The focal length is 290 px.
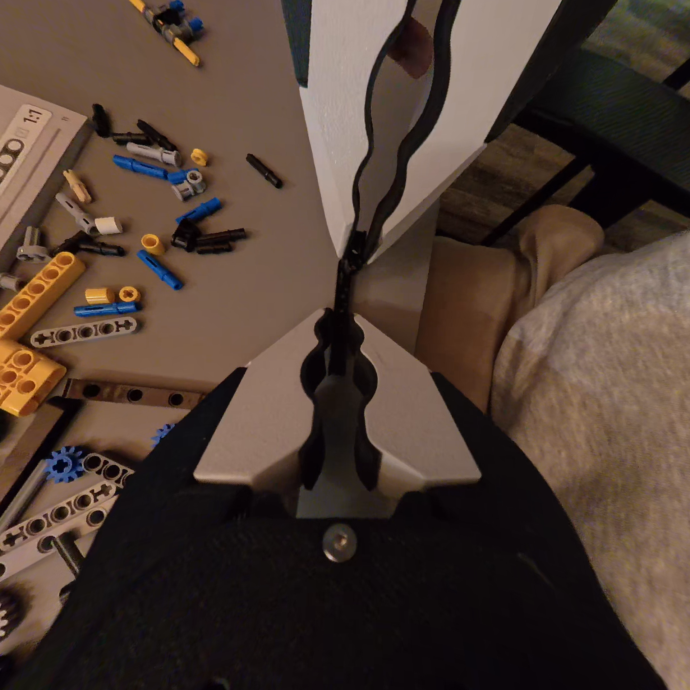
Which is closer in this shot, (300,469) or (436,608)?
(436,608)

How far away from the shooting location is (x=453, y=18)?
0.076 metres

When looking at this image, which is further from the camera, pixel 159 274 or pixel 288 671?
pixel 159 274

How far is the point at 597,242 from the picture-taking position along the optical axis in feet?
0.736

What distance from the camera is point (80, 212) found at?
13.5cm

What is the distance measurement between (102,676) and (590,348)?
18.2 centimetres

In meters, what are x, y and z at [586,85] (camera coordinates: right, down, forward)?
(0.184, -0.198, 0.221)

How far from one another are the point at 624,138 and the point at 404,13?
0.835ft

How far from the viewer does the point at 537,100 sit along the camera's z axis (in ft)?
0.699

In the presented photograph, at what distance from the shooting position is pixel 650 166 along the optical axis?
22.1 centimetres

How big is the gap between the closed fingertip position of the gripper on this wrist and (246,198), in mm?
85

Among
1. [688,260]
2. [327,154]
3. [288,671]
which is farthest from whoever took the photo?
[688,260]

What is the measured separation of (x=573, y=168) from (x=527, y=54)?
27.41 inches

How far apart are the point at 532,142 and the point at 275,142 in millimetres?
1539

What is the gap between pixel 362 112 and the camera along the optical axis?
0.091 metres

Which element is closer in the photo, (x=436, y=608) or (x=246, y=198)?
(x=436, y=608)

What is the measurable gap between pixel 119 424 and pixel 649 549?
20.8 cm

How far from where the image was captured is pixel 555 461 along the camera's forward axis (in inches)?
5.17

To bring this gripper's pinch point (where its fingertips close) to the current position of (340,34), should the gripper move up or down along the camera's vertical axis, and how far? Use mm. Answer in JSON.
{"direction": "up", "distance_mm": 70}

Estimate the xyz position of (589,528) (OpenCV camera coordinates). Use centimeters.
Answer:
(9.6, 7.2, 11.3)

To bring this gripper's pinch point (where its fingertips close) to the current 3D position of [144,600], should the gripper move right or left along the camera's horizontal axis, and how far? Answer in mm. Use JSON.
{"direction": "left", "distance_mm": 30}

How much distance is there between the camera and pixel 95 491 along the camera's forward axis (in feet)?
0.377

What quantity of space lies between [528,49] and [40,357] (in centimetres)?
20.0

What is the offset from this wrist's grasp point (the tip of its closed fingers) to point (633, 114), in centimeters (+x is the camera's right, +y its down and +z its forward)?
(22.6, -16.6, 7.4)

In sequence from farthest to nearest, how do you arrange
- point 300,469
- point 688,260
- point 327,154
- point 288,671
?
1. point 688,260
2. point 327,154
3. point 300,469
4. point 288,671

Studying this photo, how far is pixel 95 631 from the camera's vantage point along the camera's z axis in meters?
0.042

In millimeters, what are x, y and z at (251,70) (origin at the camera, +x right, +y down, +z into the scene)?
(-57, -168, 177)
